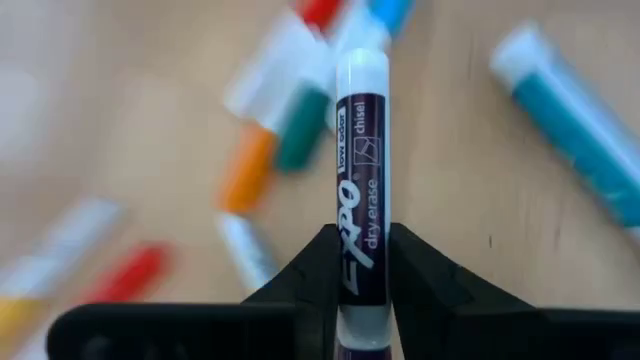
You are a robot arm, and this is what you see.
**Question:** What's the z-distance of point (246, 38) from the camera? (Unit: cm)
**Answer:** ~15.8 cm

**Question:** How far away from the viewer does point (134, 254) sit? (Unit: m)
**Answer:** ~0.137 m

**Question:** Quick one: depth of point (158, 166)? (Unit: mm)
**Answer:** ~147 mm

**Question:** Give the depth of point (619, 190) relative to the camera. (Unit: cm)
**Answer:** ~11.6 cm

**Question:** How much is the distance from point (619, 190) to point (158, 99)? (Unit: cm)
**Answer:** ~19.5 cm

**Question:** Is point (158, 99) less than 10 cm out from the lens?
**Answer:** no

